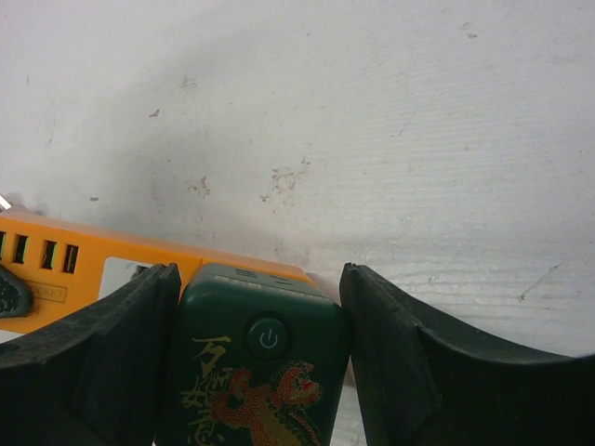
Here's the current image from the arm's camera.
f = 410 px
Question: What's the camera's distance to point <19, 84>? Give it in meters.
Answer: 0.484

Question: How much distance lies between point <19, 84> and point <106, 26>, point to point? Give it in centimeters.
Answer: 17.2

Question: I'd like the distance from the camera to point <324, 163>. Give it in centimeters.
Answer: 23.8

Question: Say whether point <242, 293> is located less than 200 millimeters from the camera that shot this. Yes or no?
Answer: Yes.

